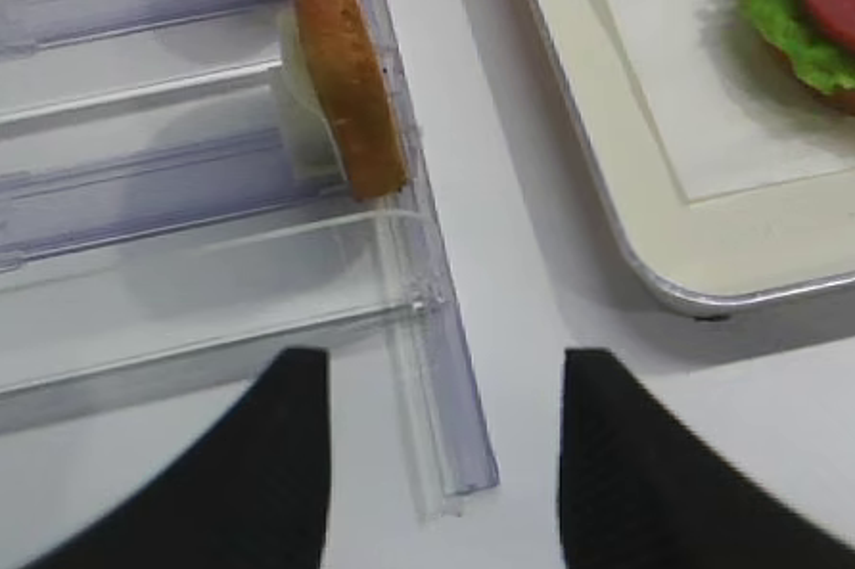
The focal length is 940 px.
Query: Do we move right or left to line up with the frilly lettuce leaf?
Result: right
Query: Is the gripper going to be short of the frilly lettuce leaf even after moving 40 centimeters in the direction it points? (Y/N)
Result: N
